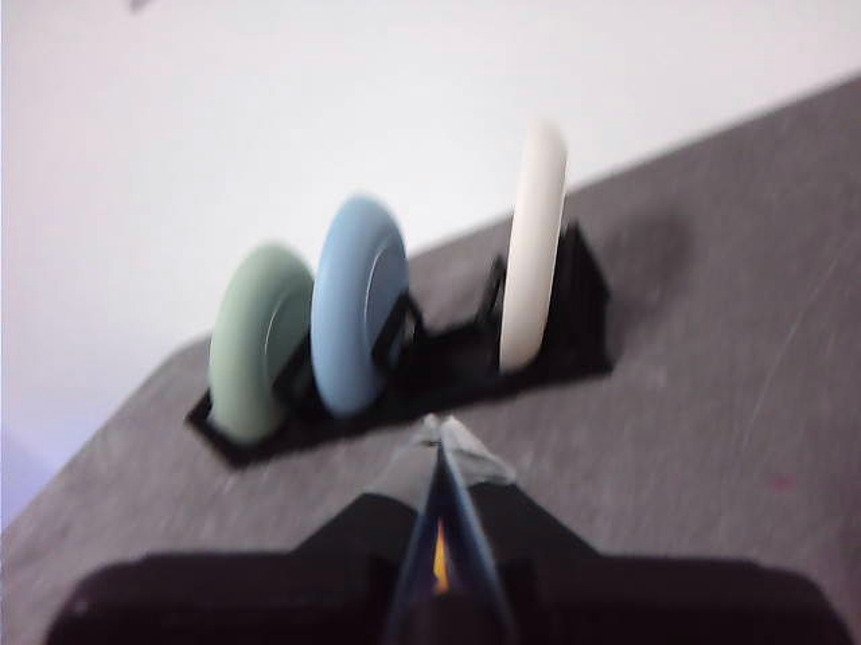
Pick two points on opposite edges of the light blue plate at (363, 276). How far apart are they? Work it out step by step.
Physical size ≈ 17.5 cm
Opposite edges: (331, 412), (380, 204)
Apparent size = sqrt((380 - 331)^2 + (412 - 204)^2) = 214 px
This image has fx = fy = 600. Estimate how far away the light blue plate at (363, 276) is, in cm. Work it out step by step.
Depth = focal length * physical size / apparent size = 600 * 17.5 / 214 = 49.1 cm
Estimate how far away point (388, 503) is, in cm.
9.3
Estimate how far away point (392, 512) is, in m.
0.090
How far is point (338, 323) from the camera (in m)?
0.451
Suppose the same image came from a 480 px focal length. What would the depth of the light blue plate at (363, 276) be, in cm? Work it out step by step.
Depth = focal length * physical size / apparent size = 480 * 17.5 / 214 = 39.3 cm
